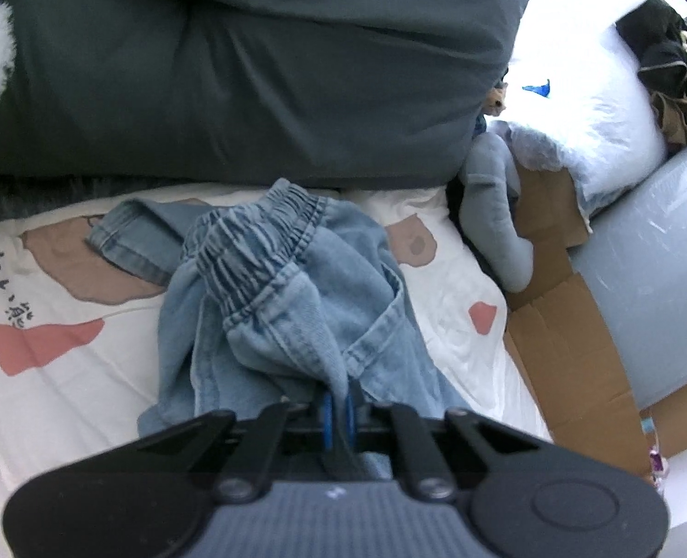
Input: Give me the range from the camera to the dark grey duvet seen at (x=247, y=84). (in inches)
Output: About 11.0 inches.
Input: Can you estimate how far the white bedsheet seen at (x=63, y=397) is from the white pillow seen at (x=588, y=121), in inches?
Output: About 37.0 inches.
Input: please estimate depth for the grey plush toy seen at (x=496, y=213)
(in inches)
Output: About 21.0 inches.
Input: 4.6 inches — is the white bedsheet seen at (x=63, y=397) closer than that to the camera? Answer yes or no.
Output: No.
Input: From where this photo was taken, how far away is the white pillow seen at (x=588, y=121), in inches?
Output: About 21.3 inches.
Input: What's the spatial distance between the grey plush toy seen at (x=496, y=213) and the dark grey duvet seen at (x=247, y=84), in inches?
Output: About 17.5 inches.
